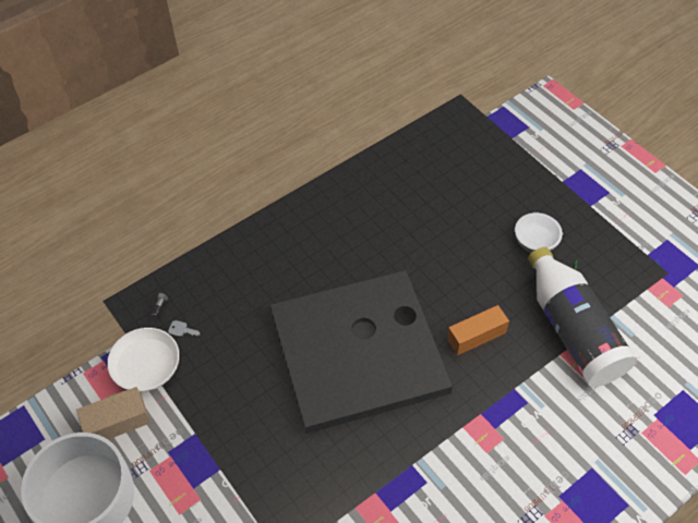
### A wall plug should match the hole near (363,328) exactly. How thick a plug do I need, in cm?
3.1 centimeters

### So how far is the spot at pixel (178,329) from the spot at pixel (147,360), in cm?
5.6 centimeters

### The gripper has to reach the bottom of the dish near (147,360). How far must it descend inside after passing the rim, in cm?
1.4 centimeters

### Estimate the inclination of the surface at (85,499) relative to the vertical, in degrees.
90 degrees

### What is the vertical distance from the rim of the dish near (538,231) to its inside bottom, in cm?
1.7 centimeters

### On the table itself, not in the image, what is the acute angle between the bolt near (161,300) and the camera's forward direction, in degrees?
17 degrees

